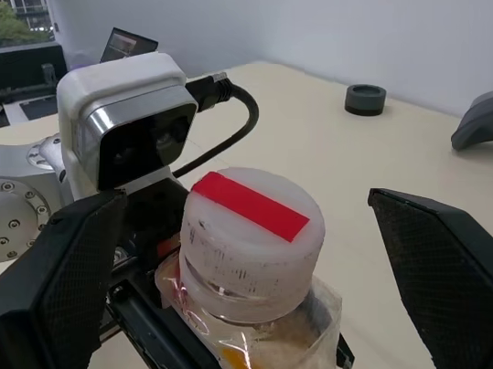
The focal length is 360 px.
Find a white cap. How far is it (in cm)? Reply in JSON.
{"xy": [246, 275], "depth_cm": 8.9}
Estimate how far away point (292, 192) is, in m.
0.11
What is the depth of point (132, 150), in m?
0.14
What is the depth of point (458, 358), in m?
0.07
